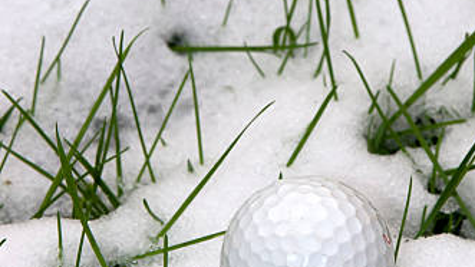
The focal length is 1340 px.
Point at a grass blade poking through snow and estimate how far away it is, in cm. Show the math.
Location: (208, 175)
Edge pixels: (158, 237), (269, 102)
Size in pixels = √((269 − 158)² + (237 − 102)²) = 175 px
Physical size ≈ 4.6 cm
Depth = focal length × physical size ÷ size in pixels = 1340 × 4.6 ÷ 175 = 35.2 cm
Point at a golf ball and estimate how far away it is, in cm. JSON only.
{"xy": [307, 263], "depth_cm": 32.5}
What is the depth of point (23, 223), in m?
0.362
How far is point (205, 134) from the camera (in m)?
0.382
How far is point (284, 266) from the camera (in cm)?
32.5
